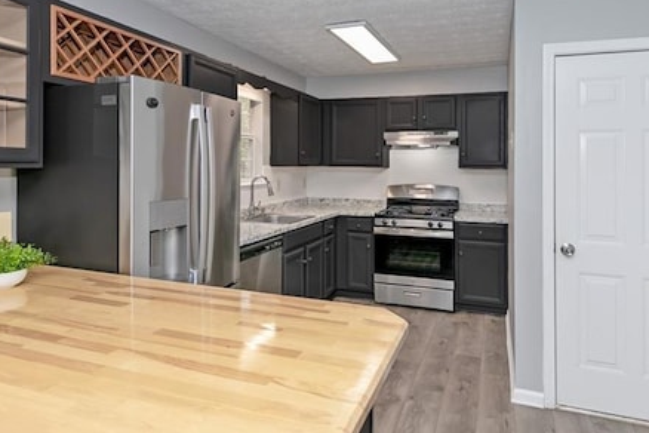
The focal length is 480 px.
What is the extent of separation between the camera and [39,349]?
4.15 ft

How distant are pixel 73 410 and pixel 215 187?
187 cm

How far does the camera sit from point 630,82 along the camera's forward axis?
271 cm

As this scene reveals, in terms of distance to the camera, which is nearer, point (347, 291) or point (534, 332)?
point (534, 332)

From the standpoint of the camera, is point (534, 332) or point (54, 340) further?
point (534, 332)

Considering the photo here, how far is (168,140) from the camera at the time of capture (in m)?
2.38

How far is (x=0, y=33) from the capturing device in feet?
6.38

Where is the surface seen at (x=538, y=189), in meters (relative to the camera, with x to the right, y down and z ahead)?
(1.30, -0.17, 2.92)

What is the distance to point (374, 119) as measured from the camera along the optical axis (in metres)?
5.36

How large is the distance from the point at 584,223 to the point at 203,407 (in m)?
2.63

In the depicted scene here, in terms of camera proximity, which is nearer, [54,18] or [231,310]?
[231,310]

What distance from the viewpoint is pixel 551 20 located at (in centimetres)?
279

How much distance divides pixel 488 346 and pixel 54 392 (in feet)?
11.7

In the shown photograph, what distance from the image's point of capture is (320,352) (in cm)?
126

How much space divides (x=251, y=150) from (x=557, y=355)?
3248 mm

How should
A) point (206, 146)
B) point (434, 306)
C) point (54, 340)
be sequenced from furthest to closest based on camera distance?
point (434, 306)
point (206, 146)
point (54, 340)

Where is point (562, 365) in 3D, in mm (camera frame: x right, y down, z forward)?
(1423, 883, 2976)

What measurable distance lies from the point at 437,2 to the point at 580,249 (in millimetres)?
1770

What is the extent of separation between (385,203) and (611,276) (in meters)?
3.02

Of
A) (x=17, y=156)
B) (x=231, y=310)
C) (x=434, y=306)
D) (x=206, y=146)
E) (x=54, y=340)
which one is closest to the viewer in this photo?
(x=54, y=340)

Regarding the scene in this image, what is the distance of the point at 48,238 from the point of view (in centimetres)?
234

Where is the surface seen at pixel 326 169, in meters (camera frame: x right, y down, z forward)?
(0.03, -0.59, 5.94)

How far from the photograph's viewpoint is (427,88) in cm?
531
